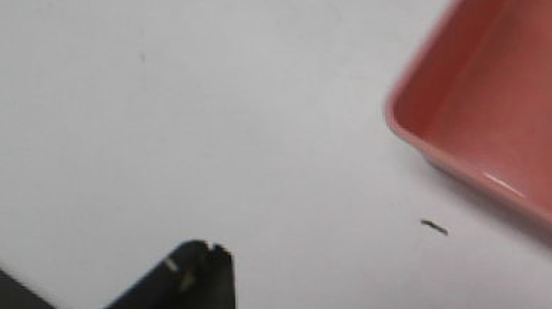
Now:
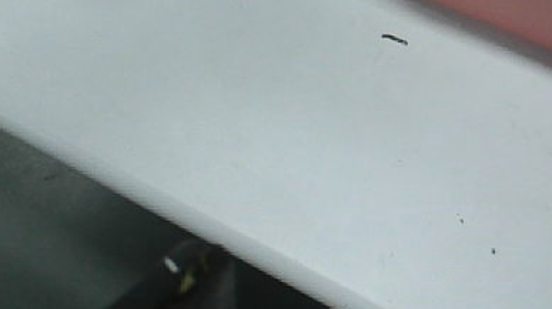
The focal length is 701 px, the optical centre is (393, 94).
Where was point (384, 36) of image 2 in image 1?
[423, 222]
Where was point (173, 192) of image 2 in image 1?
out of view
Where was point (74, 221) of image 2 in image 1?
hidden
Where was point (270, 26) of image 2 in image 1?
[305, 199]
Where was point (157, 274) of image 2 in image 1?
on the gripper
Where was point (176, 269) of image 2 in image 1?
on the gripper
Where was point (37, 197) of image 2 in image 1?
hidden
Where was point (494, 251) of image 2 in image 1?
out of view
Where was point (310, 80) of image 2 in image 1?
[344, 267]
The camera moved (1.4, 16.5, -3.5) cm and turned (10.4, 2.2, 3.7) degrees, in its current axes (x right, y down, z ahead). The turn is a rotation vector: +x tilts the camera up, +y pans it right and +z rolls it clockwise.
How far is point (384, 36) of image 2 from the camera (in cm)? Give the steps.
Same point in image 1: (423, 222)
Lens distortion: small
Corrected for the turn = (423, 222) rotated by (-10.4, -2.2, -3.7) degrees = (410, 358)
Shift in y = 358 - 36 = 322 px
Pixels from centre = 358 - 94 = 264 px
Depth = (focal length * move down - pixels from centre * move ahead) / shift = (701 * 16.5 - 264 * (-3.5)) / 322 = (11566.5 - (-924)) / 322 = 12490.5 / 322 = 38.8 cm
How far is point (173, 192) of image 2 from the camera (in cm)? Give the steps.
Same point in image 1: out of view, so can't triangulate
Depth by eye ≈ 35.6 cm
